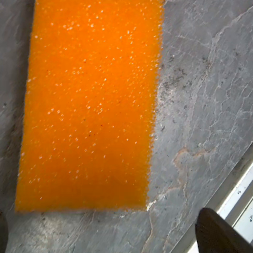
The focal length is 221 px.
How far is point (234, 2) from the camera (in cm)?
15.9
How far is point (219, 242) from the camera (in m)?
0.08
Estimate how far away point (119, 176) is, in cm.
11.7
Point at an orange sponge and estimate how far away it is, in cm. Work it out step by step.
Location: (90, 90)
Edges: (26, 85), (157, 97)
Size in the image = √((157 - 26)² + (97 - 85)²) = 132 px
Real size ≈ 6.8 cm
Distance = focal length × real size / size in the image = 221 × 6.8 / 132 = 11.4 cm
